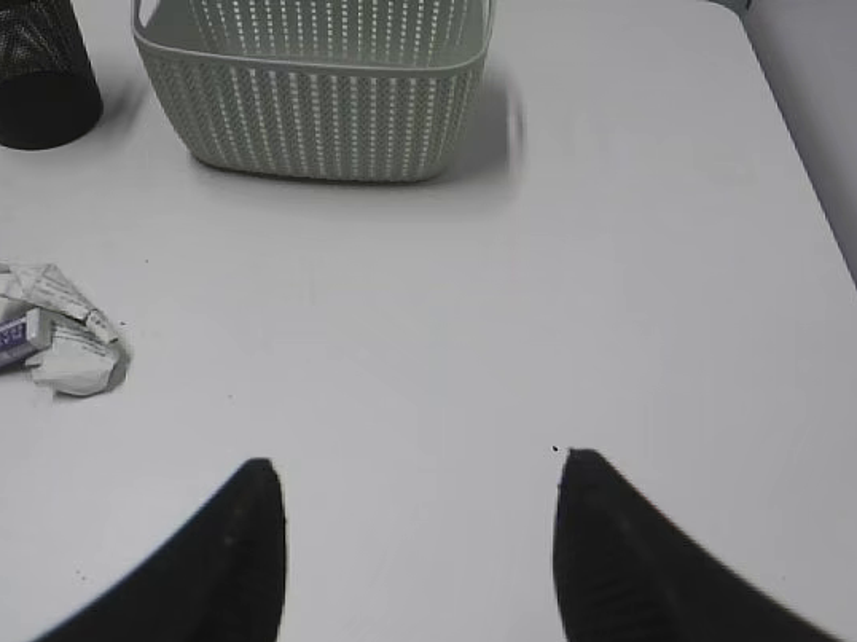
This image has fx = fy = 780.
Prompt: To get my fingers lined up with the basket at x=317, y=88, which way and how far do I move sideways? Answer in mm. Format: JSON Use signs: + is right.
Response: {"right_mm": -52}

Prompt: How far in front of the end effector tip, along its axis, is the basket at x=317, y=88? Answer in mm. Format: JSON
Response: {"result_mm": 350}

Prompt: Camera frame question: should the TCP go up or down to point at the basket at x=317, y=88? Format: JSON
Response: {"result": "up"}

